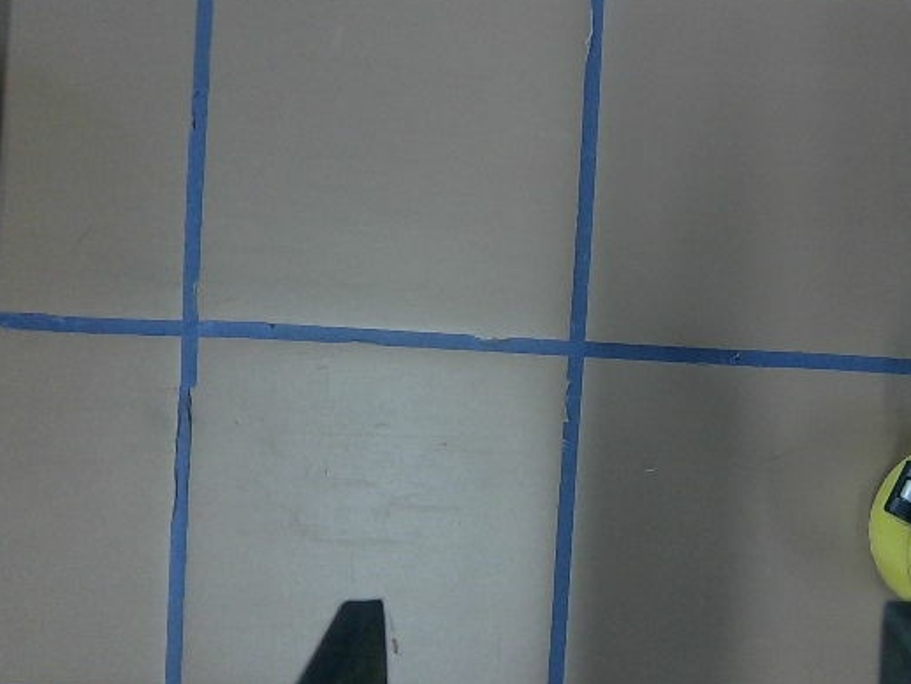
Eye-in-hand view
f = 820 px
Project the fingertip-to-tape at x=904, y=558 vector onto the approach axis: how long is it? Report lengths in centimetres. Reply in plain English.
Close to 29.7cm.
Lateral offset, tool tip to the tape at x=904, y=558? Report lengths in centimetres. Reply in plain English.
About 18.0cm right, I think.
